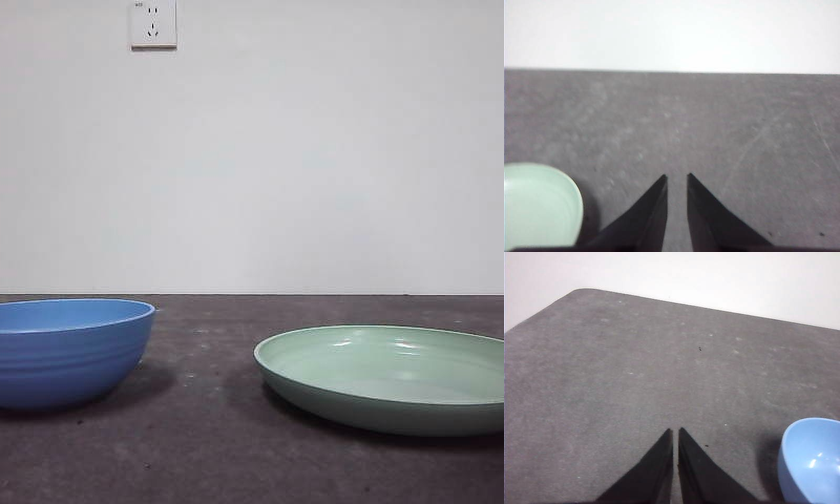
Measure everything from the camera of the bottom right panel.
How much should the end effector move right or left, up or down, and forward or back to get to the bowl at x=814, y=462? [m] No need to be exact.
0.15 metres right, 0.11 metres down and 0.11 metres forward in the gripper frame.
